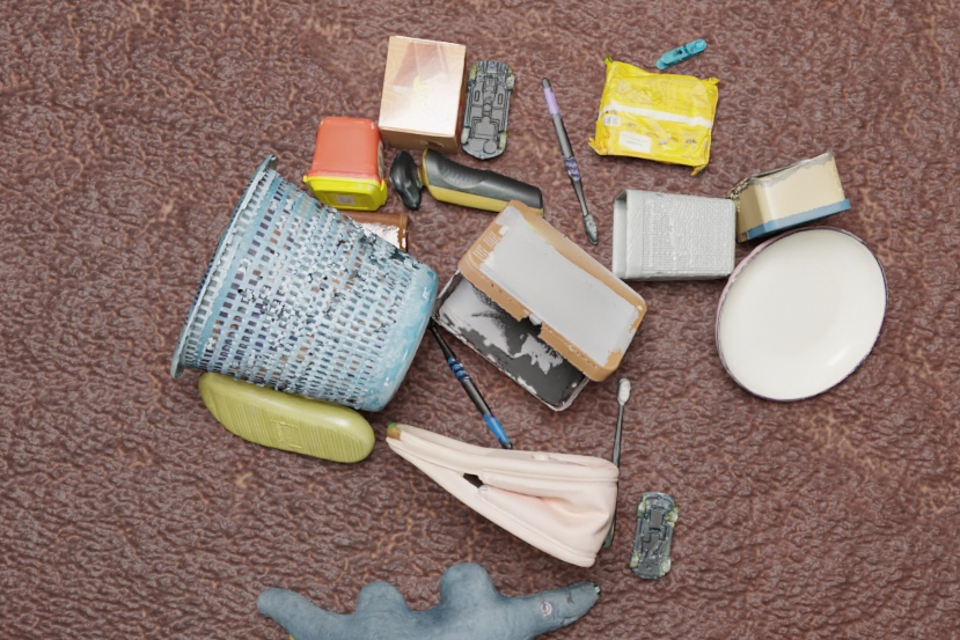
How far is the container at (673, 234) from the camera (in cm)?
109.8
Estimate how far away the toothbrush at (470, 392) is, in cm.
112.1
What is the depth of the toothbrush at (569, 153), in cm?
113.3
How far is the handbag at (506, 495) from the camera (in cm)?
103.6
